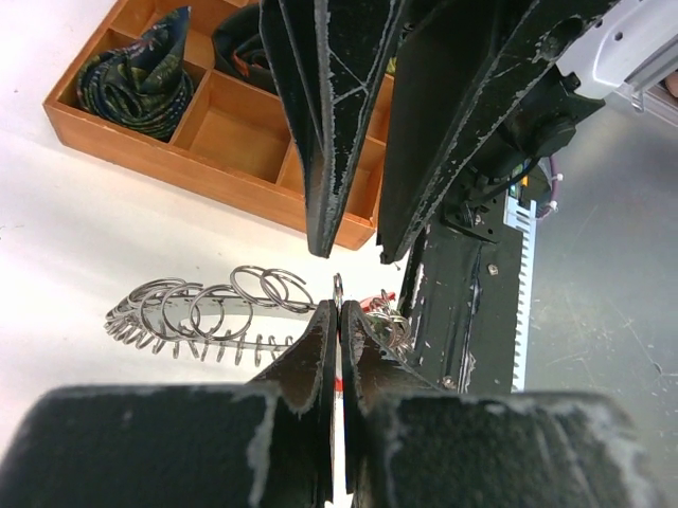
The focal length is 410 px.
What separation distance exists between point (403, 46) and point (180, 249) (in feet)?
0.841

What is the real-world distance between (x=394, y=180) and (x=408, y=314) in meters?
0.258

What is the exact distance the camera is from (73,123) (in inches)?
11.65

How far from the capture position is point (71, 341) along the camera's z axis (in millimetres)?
282

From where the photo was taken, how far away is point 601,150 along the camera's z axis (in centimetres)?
55.8

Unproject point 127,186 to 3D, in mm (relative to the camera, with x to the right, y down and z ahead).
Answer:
(-177, -54, 333)

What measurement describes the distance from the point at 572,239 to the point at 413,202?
1.413 feet

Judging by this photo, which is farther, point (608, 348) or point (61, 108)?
point (608, 348)

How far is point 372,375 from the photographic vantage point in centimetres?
8.2

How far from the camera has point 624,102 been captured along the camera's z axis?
0.620 meters

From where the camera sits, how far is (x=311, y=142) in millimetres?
128

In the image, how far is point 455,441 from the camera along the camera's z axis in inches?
1.24

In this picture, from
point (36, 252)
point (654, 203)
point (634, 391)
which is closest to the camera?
point (36, 252)

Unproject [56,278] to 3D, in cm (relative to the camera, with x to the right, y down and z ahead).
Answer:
(-20.7, 1.8, 29.3)

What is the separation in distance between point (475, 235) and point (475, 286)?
0.054 m

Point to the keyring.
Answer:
(201, 312)

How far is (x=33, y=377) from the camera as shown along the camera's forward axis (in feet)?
0.880

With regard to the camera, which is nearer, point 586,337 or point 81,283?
point 81,283
